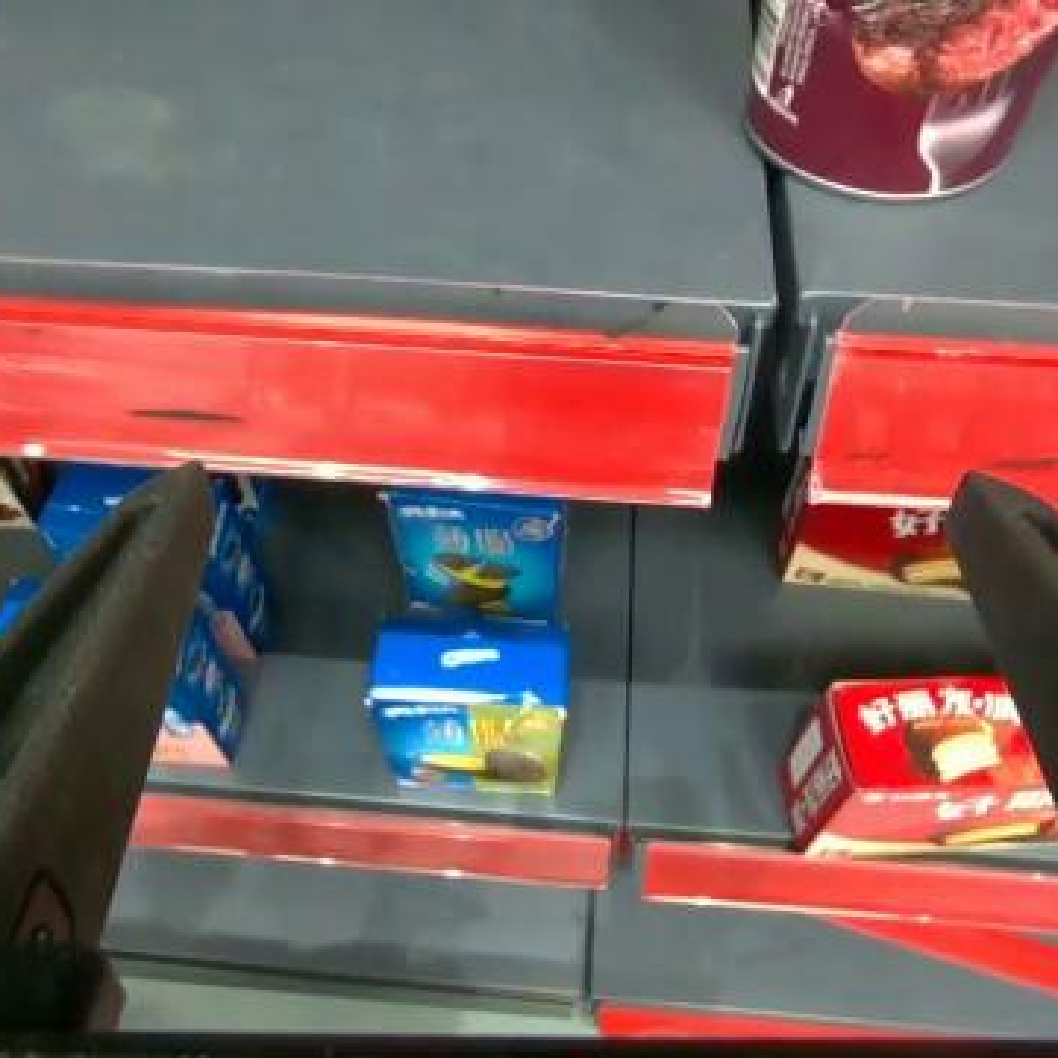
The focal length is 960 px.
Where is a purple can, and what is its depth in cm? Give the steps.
Position in the image: (894, 86)
Edges: (750, 99), (1033, 99)
Apparent size = 1033 − 750 = 283 px
True size ≈ 6.2 cm
Depth = focal length × true size ÷ apparent size = 960 × 6.2 ÷ 283 = 21.0 cm
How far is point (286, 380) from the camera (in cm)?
22.6
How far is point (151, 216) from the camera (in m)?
0.232
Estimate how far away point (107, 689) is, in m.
0.092
